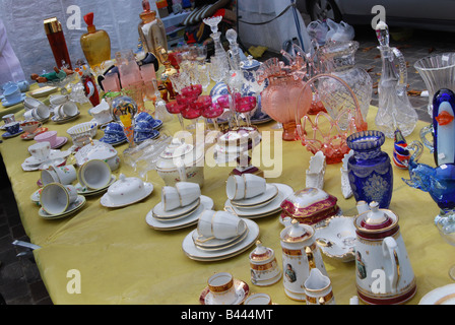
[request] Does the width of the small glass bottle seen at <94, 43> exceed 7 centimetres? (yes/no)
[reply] yes
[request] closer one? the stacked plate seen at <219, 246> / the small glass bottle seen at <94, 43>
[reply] the stacked plate
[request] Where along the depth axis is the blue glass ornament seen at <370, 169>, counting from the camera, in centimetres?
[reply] 178.0 centimetres
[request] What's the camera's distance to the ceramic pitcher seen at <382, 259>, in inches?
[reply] 59.2 inches
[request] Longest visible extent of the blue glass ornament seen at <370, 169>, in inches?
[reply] 7.4 inches
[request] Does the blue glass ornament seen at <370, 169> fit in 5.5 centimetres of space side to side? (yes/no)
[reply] no
